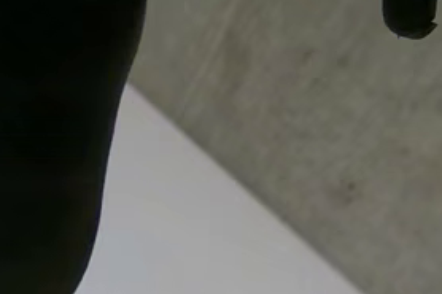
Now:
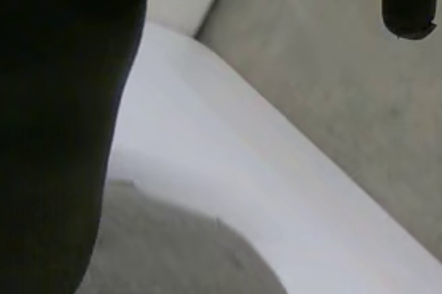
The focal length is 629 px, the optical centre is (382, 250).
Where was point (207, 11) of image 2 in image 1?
out of view
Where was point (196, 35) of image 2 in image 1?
out of view
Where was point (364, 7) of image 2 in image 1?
out of view
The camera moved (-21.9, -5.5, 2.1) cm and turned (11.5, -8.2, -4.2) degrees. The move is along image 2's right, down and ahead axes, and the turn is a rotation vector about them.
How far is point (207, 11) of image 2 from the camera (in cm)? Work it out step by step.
Match in image 1: out of view, so can't triangulate
Depth by eye ≈ 92.1 cm
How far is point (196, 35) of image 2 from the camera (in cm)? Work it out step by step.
Match in image 1: out of view, so can't triangulate
Depth by eye ≈ 93.5 cm
